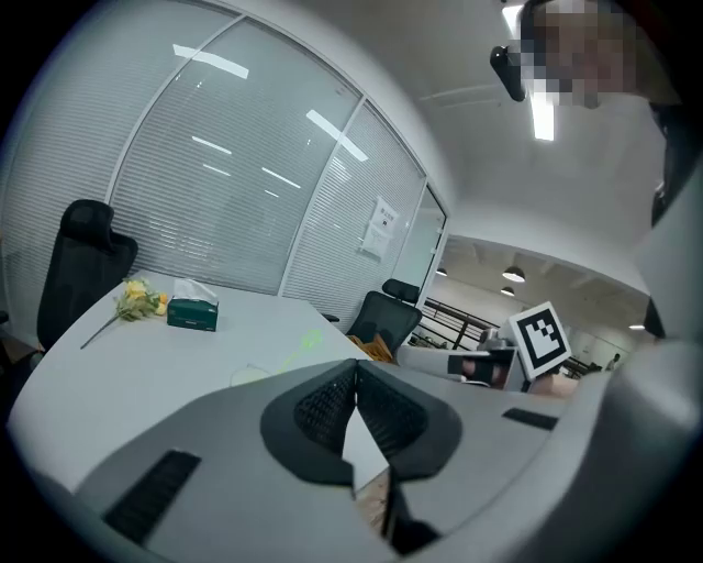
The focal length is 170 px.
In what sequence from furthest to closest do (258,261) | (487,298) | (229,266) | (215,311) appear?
(487,298) → (258,261) → (229,266) → (215,311)

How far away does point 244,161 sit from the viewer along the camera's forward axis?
0.65m

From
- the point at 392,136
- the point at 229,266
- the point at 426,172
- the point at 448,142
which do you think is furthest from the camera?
the point at 448,142

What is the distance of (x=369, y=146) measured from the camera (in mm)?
1080

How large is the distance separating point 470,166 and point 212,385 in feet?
11.95

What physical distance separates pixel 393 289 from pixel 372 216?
2.166 ft

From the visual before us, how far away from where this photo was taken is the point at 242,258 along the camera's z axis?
81.4 cm

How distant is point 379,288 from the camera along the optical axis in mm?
1632

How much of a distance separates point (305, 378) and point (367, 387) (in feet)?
0.14

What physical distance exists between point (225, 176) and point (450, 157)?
2.64 meters

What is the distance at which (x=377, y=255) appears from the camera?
57.84 inches

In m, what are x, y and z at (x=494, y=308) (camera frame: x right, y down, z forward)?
(3.769, 0.753, 3.590)

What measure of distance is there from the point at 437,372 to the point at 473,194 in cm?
305.8

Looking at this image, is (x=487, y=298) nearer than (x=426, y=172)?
No

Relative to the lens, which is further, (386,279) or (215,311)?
(386,279)

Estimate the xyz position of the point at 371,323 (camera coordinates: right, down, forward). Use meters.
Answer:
(0.152, 0.354, 1.312)

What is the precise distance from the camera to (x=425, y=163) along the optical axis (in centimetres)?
151.0

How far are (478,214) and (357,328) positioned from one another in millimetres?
2376

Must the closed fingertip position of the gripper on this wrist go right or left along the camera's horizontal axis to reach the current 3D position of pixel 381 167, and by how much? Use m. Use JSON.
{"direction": "right", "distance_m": 0.230}

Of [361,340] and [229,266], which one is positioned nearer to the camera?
[229,266]

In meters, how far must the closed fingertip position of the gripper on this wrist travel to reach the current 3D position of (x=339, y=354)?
0.56

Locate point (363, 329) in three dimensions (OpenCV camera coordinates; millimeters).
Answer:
(80, 398, 1306)

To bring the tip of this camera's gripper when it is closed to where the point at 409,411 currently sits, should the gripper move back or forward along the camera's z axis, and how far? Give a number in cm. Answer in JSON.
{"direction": "back", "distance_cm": 4.8}

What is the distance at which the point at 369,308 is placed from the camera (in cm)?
139.1

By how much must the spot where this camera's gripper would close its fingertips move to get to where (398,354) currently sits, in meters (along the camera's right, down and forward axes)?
(0.044, 0.033, 0.070)

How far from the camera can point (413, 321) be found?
1.21 m

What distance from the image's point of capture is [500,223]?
1778 mm
